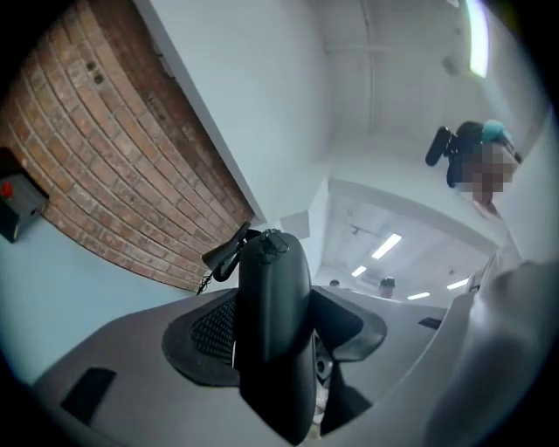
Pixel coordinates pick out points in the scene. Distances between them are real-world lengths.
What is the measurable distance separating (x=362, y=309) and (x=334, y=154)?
1.693 meters

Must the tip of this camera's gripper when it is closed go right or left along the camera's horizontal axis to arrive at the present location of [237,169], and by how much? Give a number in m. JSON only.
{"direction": "left", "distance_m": 0.196}

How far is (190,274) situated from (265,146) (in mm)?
846

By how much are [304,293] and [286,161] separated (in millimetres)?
932

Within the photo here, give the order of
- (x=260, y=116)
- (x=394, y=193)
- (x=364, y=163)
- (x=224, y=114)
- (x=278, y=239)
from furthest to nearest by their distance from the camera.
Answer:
(x=364, y=163), (x=394, y=193), (x=260, y=116), (x=224, y=114), (x=278, y=239)

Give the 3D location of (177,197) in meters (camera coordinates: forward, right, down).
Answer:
(0.498, -0.436, -0.113)

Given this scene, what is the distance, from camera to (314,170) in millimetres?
1096

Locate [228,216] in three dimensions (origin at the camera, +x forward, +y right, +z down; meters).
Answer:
(0.785, -0.297, -0.044)

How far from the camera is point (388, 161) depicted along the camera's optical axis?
3.715ft

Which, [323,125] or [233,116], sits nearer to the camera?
[233,116]

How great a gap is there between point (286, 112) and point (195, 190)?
0.724 metres

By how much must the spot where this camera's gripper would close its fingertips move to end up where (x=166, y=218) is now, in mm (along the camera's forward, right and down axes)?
(369, -490, -73)

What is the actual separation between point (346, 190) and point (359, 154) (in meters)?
0.539

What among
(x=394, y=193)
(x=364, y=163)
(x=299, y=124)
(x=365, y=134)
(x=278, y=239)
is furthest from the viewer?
(x=365, y=134)

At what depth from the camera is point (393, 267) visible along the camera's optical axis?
3201 mm

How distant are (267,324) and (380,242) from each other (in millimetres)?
3797

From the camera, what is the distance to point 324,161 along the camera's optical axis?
4.368 ft

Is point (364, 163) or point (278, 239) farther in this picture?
point (364, 163)

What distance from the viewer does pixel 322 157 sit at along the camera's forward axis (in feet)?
4.484

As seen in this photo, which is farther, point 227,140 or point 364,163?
point 364,163

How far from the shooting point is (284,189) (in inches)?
38.10

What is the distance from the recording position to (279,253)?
3.44 inches

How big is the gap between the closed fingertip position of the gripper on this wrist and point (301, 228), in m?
0.984

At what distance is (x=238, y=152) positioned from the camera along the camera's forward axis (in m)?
0.538

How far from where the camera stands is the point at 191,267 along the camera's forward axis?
0.660 metres

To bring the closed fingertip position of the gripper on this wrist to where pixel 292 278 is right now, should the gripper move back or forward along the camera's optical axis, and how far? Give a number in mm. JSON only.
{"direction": "back", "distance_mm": 27}

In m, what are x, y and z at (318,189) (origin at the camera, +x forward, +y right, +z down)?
(0.977, 0.322, -0.258)
